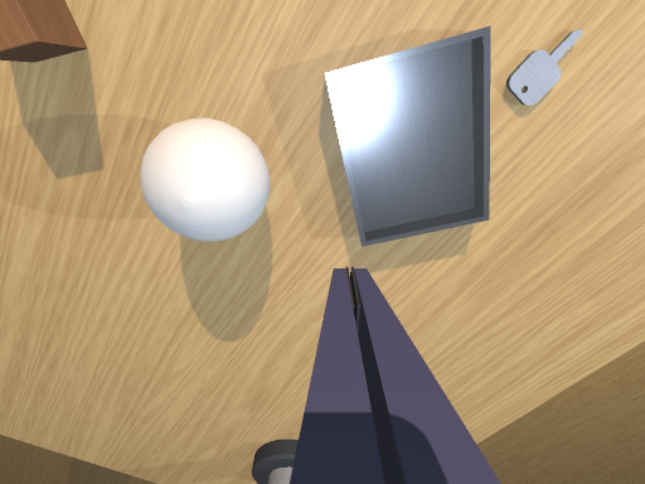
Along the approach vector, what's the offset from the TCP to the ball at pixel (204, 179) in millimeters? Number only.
57
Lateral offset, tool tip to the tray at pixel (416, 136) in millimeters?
53 to the right
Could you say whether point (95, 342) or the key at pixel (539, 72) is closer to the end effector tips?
key at pixel (539, 72)
